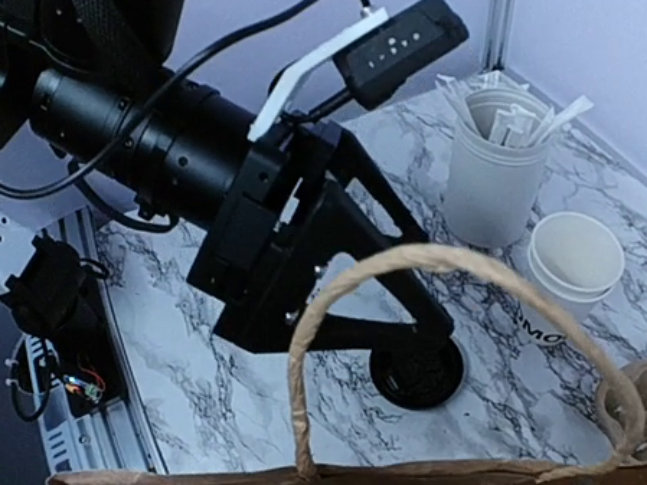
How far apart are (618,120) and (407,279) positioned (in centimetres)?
66.3

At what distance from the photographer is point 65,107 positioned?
18.8 cm

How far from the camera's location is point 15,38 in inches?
6.72

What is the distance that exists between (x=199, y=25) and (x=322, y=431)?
49.3cm

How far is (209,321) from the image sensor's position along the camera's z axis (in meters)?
0.531

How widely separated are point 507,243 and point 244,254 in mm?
453

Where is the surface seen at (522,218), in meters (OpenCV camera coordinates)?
(0.223, -0.030, 0.531)

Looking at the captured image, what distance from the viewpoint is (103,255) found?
61.1cm

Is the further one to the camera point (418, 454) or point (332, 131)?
point (418, 454)

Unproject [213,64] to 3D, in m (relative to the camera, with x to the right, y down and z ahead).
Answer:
(-0.147, -0.236, 0.623)

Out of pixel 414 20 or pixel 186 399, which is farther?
pixel 186 399

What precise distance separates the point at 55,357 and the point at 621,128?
0.832 metres

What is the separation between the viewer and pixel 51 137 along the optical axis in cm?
19.8

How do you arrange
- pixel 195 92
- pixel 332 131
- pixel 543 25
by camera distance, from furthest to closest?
pixel 543 25, pixel 332 131, pixel 195 92

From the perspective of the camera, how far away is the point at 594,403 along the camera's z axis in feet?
1.391

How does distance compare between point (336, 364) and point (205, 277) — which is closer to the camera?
point (205, 277)

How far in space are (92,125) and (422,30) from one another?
0.450 feet

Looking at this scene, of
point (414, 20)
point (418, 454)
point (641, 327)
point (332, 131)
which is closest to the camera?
point (414, 20)

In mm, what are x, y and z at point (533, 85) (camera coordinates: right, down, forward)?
(361, -280, 788)

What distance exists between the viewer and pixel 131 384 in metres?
0.490

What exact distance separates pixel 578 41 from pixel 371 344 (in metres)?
0.697

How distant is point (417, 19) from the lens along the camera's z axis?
0.175 metres

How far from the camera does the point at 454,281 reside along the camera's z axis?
0.535m
